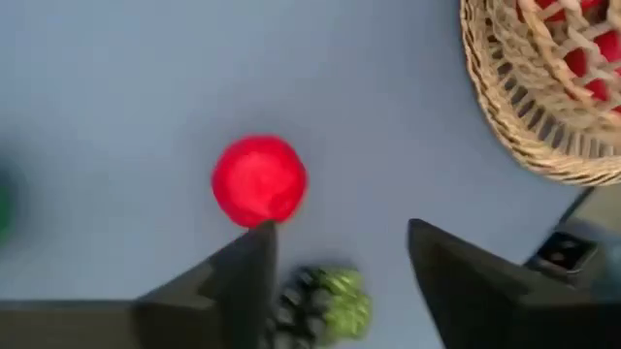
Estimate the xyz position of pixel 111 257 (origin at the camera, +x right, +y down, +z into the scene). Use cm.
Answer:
(-14.8, 5.8, 22.8)

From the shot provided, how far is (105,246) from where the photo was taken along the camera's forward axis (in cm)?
22.6

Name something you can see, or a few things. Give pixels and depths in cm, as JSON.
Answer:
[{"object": "red apple", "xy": [259, 181], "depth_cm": 19.7}]

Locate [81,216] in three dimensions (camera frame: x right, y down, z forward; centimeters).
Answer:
(-16.3, 2.8, 21.9)

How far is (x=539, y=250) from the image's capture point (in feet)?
1.132

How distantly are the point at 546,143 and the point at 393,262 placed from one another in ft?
0.664

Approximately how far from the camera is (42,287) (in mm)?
217

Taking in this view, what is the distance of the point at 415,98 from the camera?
281 mm

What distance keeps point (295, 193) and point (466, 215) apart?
198mm

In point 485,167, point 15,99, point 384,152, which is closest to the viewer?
point 15,99

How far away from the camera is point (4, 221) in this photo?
0.204 m

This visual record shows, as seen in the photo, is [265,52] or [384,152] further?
[384,152]

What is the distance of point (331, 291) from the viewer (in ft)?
0.842

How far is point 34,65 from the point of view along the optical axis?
0.658ft

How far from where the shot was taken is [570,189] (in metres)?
0.352

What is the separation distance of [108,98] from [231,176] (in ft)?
0.352

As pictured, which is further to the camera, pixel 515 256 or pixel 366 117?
pixel 515 256

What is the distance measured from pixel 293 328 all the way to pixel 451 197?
191 mm
